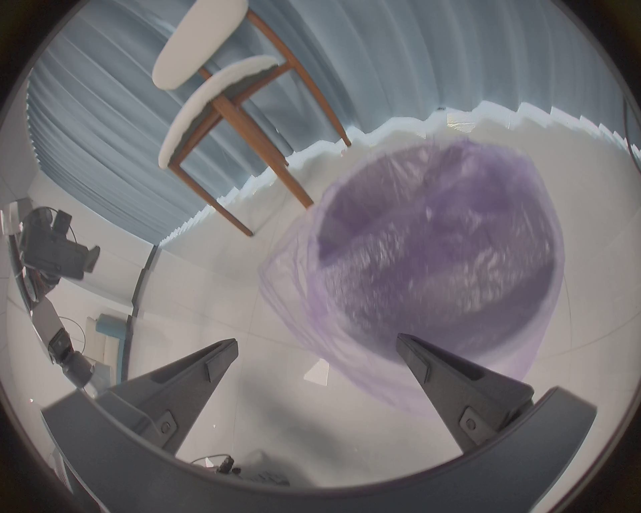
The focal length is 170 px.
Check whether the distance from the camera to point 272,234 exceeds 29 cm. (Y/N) Y.
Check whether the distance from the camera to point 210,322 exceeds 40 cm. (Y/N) Y.
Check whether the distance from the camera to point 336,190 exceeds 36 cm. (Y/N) N.
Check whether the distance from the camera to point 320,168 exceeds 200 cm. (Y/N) N.
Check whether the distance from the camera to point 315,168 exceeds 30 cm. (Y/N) Y.
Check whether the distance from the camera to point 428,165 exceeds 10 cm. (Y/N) Y.
